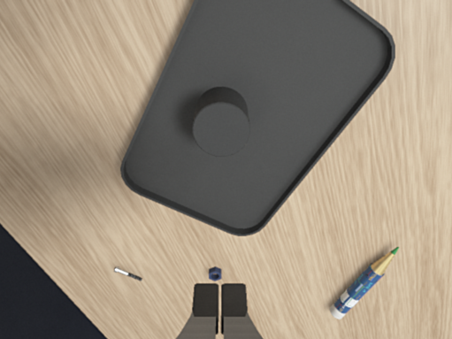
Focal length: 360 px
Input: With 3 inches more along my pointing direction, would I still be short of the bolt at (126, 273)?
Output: yes
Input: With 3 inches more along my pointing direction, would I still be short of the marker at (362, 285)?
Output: yes
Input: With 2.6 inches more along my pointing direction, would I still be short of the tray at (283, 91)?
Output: yes
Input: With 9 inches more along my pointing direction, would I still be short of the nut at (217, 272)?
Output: no
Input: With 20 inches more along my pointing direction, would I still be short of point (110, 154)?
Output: no
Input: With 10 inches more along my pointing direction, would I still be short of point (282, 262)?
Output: no
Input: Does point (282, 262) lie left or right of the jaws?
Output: right
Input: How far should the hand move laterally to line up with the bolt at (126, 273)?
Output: left 3.8 inches
